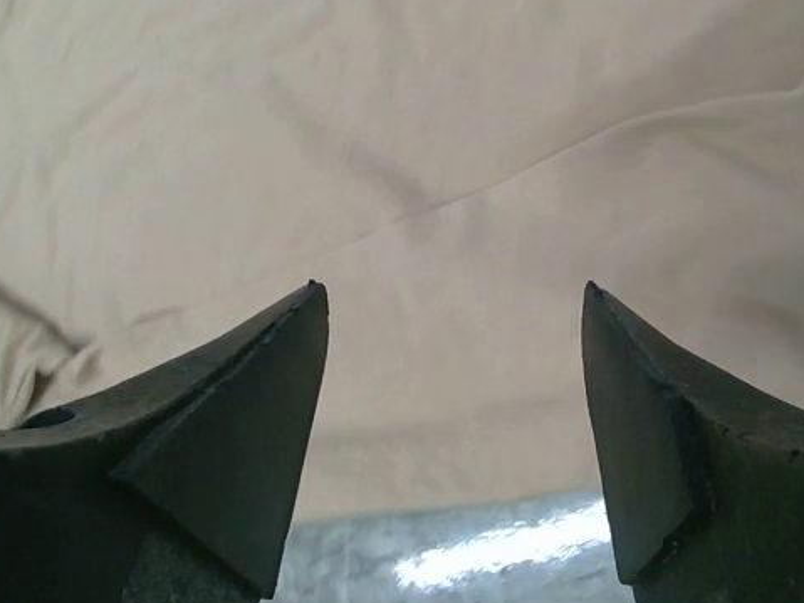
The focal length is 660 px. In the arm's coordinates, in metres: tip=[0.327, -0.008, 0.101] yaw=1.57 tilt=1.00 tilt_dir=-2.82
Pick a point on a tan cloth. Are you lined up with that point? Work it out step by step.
Tan cloth: at (452, 71)
Where the gripper would land, going straight down: (579, 283)
Error right in the picture ~ -0.049 m
Error up in the picture ~ 0.081 m
Picture right, in the arm's axes = (cos(yaw), sin(yaw)) = (cos(1.57), sin(1.57)) = (0.001, 1.000)
Picture up, in the arm's axes = (-sin(yaw), cos(yaw)) = (-1.000, 0.001)
Move = error right * picture right + error up * picture up = -0.049 * (0.001, 1.000) + 0.081 * (-1.000, 0.001) = (-0.081, -0.049) m
Goal = tip + move = (0.327, -0.008) + (-0.081, -0.049) = (0.246, -0.057) m
Length of the move = sqrt((-0.081)**2 + (-0.049)**2) = 0.095 m
Lined up (within 0.02 m)? 0.095 >= 0.02, so no
